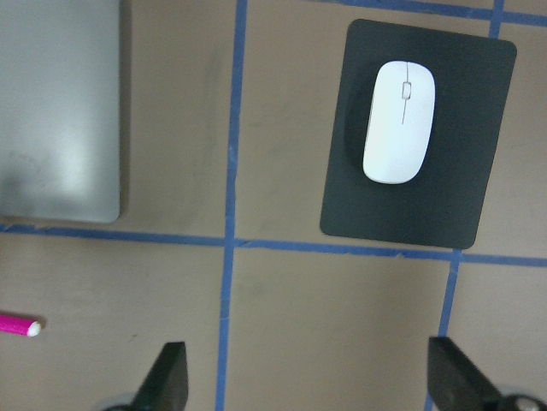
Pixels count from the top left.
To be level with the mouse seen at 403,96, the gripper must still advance 21.6 cm.
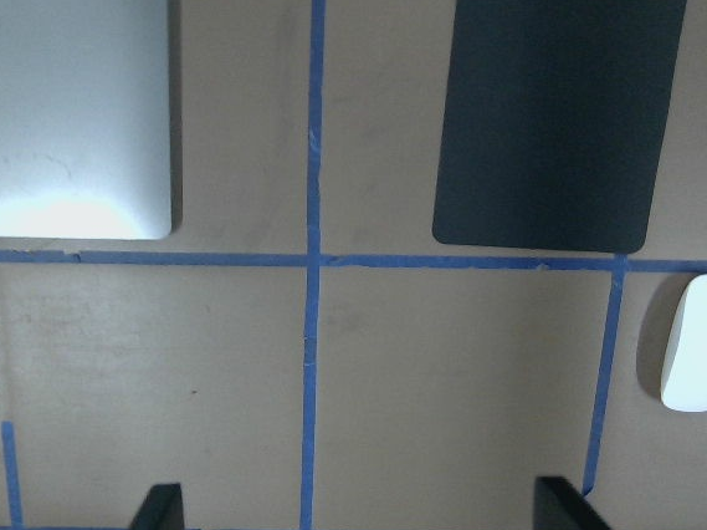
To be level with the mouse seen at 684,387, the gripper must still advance 29.9 cm.
